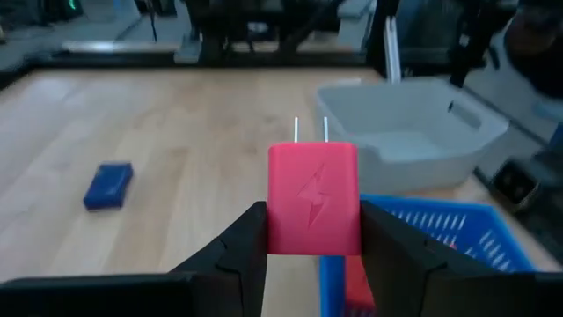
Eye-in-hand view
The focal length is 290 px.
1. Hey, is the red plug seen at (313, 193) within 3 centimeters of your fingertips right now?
Yes.
